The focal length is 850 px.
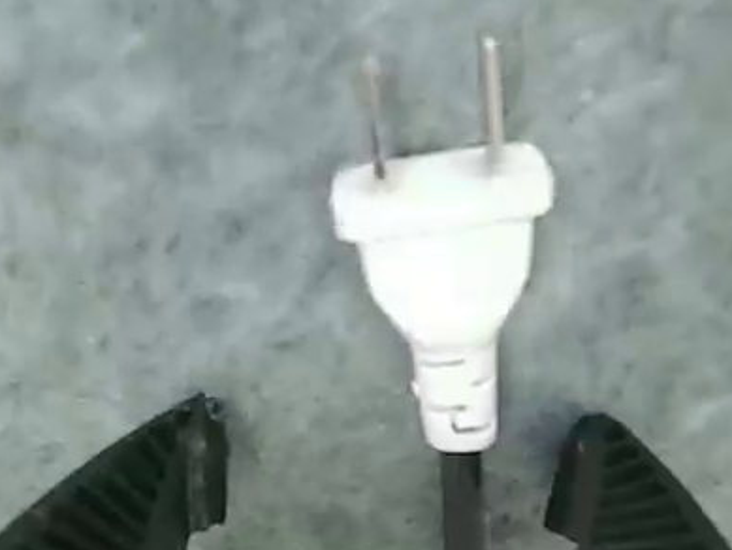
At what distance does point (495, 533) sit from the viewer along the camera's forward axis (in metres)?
0.14

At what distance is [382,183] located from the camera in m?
0.11

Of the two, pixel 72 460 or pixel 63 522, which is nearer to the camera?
pixel 63 522

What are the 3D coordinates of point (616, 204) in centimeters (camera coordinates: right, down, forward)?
(3.4, -1.0, 12.0)

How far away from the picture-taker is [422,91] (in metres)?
0.11

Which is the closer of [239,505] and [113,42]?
[113,42]

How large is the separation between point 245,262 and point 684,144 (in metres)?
0.06

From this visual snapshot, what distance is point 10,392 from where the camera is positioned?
0.12 metres

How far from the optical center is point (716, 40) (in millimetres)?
111

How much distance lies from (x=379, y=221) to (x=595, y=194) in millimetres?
31

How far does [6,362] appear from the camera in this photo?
120 mm

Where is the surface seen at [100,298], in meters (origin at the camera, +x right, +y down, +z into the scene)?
(-0.037, 0.003, 0.117)

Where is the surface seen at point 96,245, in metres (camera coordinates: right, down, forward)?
(-0.037, -0.004, 0.114)

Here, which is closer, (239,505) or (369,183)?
(369,183)

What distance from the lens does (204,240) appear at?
11.5 centimetres

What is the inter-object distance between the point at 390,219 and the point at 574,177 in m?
0.03

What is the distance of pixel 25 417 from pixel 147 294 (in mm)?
28

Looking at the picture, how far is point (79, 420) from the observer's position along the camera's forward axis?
0.413 ft

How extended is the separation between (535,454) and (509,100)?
5.8 cm

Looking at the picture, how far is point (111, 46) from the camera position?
0.10 metres

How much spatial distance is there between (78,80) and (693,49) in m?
0.08
